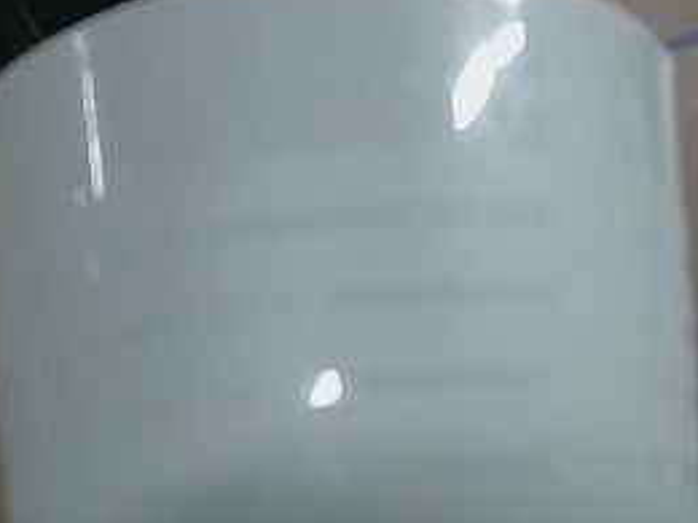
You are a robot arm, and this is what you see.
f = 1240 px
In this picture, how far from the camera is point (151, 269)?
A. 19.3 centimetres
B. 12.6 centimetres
B. 12.6 centimetres
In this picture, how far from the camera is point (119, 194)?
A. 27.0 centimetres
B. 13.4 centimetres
B. 13.4 centimetres
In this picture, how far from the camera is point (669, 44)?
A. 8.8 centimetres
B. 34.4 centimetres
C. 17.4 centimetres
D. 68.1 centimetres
D. 68.1 centimetres
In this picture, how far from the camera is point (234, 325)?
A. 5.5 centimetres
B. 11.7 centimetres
B. 11.7 centimetres
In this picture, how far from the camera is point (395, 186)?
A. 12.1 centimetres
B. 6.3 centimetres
A. 12.1 centimetres
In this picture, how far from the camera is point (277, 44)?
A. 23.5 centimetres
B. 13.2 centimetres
B. 13.2 centimetres
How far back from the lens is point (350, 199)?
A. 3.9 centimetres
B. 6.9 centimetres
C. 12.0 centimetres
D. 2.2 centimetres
C. 12.0 centimetres
